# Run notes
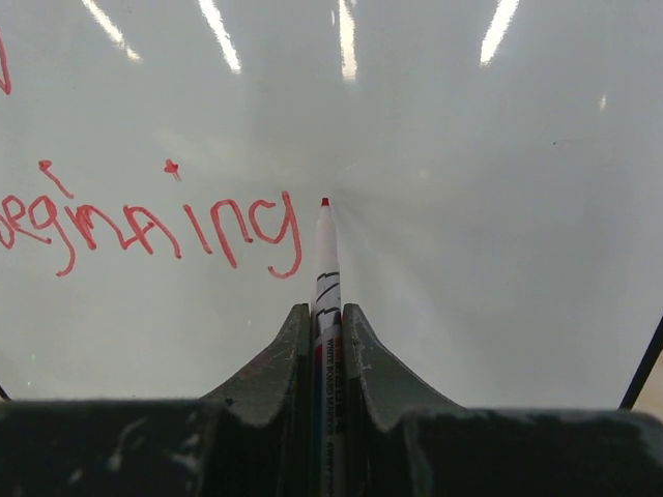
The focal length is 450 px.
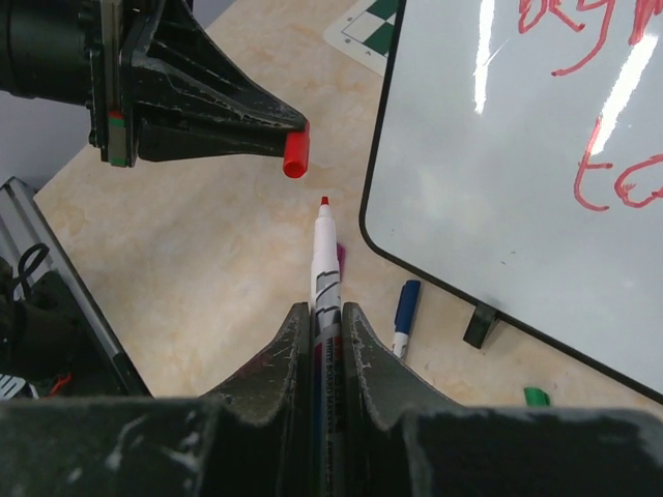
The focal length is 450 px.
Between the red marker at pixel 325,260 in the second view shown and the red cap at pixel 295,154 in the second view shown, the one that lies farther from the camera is the red cap.
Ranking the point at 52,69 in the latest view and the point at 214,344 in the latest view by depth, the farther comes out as the point at 214,344 in the latest view.
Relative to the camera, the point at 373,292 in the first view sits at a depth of 0.22 m.
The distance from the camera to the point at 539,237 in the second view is 0.26 m.
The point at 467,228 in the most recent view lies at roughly 0.29 m from the camera.
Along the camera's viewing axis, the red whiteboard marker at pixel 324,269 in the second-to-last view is 0.15 m out.
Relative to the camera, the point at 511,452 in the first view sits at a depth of 0.03 m.
